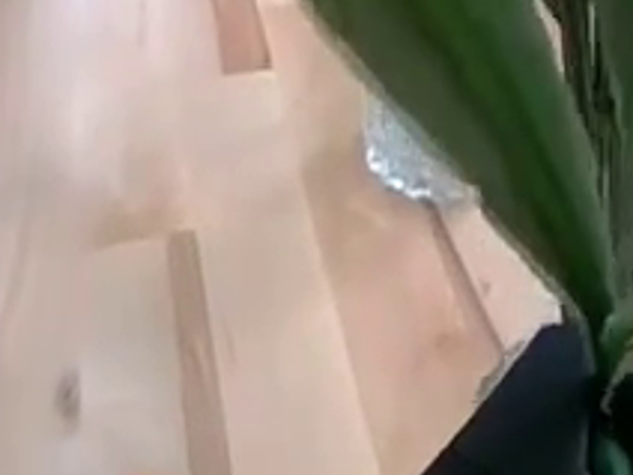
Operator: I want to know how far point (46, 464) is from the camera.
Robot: 33.0 centimetres.
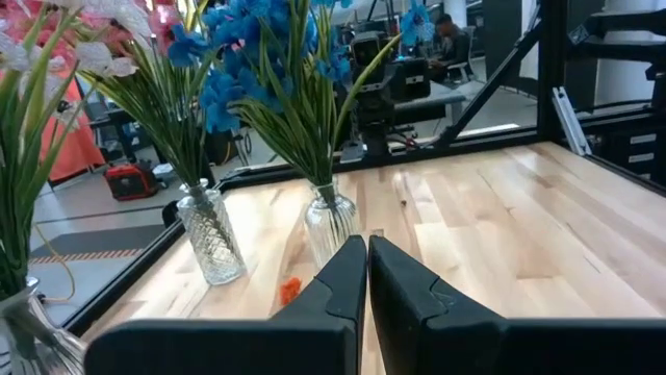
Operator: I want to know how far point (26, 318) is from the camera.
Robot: 21.6 centimetres.
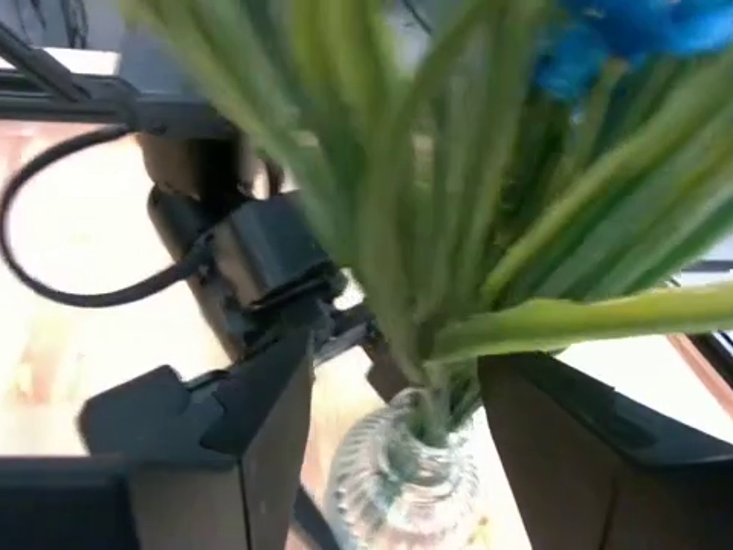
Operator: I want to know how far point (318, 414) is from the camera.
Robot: 30.2 centimetres.
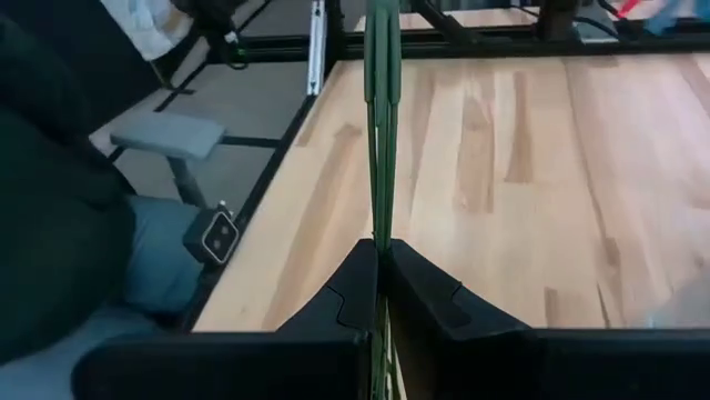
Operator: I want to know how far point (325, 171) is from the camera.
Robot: 47.3 centimetres.
